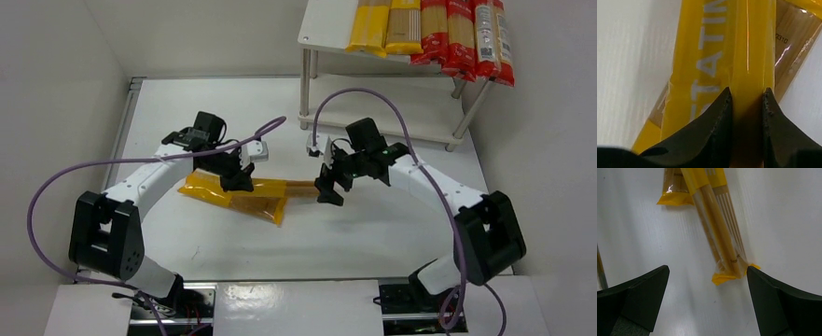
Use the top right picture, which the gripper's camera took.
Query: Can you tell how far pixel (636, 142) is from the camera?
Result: I'd estimate 249 millimetres.
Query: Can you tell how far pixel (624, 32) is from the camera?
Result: I'd estimate 249 millimetres.
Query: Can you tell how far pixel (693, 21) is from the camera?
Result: I'd estimate 174 millimetres.
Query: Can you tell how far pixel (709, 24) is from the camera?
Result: I'd estimate 168 millimetres.
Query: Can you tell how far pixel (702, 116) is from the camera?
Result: I'd estimate 109 millimetres.
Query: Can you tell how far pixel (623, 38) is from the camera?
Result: I'd estimate 250 millimetres.
